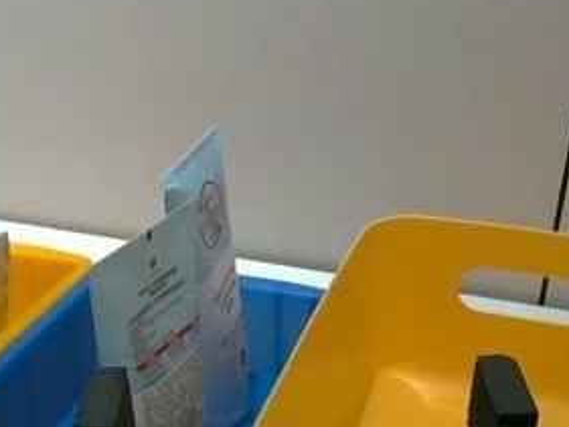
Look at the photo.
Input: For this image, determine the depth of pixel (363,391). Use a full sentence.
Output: The depth of pixel (363,391) is 50.7 cm.
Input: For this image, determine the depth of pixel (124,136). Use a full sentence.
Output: The depth of pixel (124,136) is 69.2 cm.
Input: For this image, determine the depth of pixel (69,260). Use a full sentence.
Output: The depth of pixel (69,260) is 55.0 cm.
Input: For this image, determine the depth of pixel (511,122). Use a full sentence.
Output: The depth of pixel (511,122) is 59.2 cm.
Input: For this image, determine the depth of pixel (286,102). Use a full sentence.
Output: The depth of pixel (286,102) is 63.6 cm.
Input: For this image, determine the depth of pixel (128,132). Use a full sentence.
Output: The depth of pixel (128,132) is 68.9 cm.
